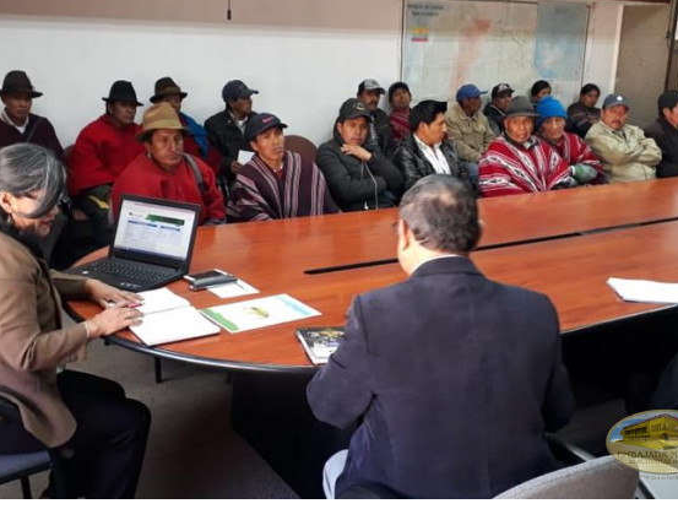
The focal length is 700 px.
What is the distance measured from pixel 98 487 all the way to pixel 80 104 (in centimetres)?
356

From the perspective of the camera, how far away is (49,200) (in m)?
1.72

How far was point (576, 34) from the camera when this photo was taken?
7.53 m

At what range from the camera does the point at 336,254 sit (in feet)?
8.62

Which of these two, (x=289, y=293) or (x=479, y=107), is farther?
(x=479, y=107)

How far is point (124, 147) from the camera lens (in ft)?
15.2

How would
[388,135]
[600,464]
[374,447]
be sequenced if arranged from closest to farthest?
[600,464], [374,447], [388,135]

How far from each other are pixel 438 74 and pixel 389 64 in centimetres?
57

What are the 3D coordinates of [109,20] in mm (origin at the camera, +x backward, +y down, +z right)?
(-4839, -1639, -1605)

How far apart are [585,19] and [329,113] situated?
11.2ft

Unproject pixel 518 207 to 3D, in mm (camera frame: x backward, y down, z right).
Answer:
(-3526, -234, 893)

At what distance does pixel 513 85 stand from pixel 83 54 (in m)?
4.23

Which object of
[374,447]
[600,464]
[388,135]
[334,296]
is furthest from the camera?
[388,135]

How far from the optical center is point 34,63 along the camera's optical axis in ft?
15.2

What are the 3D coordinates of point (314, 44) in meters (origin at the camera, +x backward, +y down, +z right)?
(-5.77, -1.74, -0.20)

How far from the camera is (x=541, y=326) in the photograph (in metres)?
1.41

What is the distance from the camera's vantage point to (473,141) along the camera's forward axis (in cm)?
620

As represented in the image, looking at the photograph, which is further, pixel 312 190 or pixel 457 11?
pixel 457 11

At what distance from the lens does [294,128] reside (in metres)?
5.86

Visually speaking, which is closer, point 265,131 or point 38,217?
point 38,217

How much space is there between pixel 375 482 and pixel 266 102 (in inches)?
179

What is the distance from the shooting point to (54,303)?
183cm

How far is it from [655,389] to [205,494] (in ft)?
5.48
